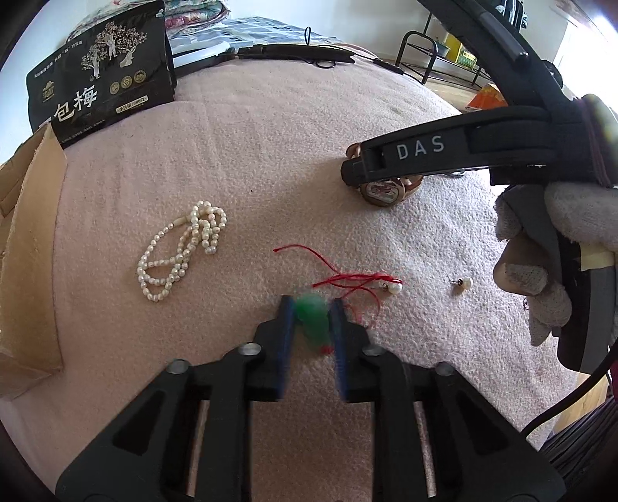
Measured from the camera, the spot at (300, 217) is 6 in away.
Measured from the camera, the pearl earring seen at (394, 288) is 5 in away.
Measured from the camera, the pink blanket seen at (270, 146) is 7 in away.
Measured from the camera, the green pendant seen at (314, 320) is 5 in away.
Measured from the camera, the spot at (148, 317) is 4 in away.
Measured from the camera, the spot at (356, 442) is 3 in away.
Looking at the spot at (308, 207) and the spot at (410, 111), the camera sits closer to the spot at (308, 207).
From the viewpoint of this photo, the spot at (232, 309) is 5 in away.
